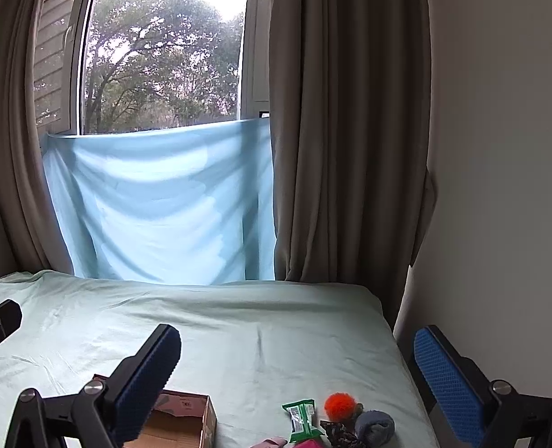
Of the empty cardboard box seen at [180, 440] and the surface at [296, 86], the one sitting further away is the surface at [296, 86].
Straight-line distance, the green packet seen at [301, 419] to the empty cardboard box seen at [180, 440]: 26.9 centimetres.
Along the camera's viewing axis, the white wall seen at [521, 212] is 41.5 centimetres out.
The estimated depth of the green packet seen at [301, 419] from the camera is 47.4 centimetres.
